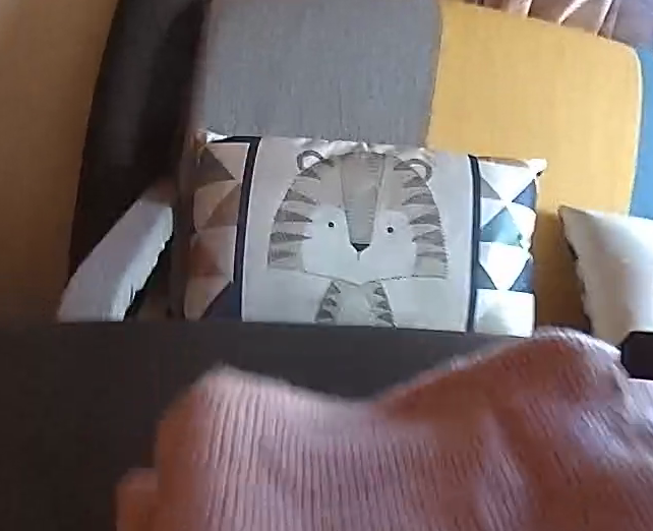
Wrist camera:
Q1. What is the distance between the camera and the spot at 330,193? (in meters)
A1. 0.811

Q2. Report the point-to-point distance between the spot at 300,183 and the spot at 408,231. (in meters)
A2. 0.154

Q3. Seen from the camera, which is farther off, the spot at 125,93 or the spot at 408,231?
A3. spot at 125,93

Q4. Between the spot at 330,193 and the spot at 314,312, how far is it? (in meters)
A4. 0.154

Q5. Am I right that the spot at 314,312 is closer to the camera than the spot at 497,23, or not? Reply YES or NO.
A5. YES.

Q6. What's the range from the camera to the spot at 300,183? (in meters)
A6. 0.811

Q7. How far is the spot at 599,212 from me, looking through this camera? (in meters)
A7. 0.897

